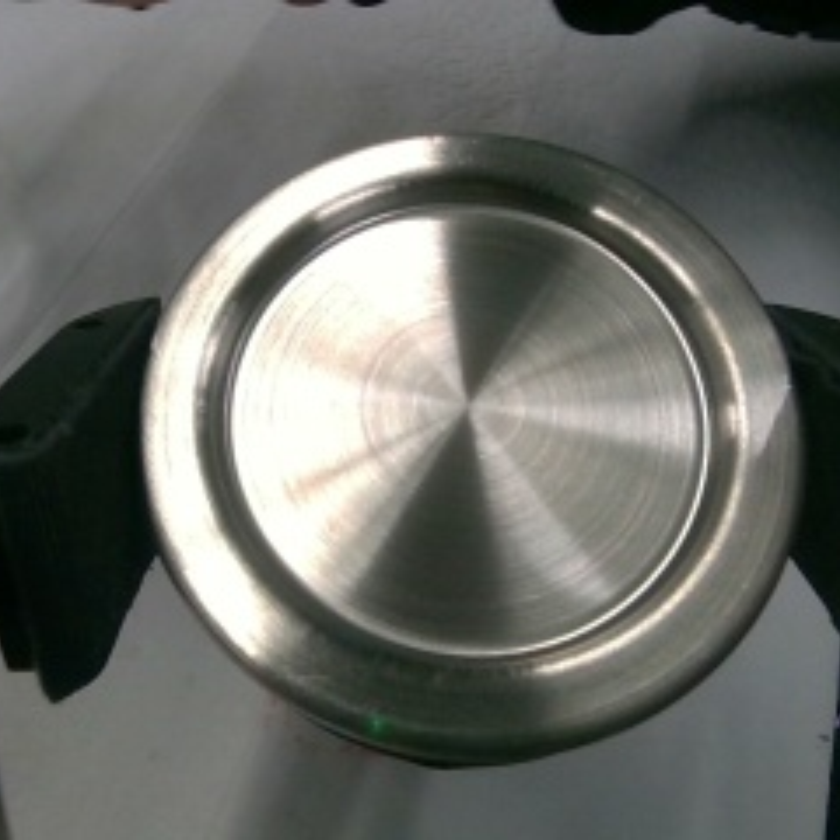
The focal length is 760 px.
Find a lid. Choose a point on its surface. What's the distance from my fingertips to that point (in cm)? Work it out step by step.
Where the fingertips would meet: pixel (443, 387), depth: about 10.8 cm
Lid: pixel (467, 425), depth: about 8.4 cm
Ahead = object depth - fingertip depth = 8.4 - 10.8 = -2.4 cm
Right of the fingertips: about 0.2 cm
Down from the fingertips: about 0.5 cm
Total distance = sqrt(ahead^2 + right^2 + down^2) = sqrt((-2.4)^2 + 0.2^2 + 0.5^2) = 2.5 cm
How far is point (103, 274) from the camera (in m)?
0.197
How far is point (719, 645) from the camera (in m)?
0.075
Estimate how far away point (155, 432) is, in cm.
8.3
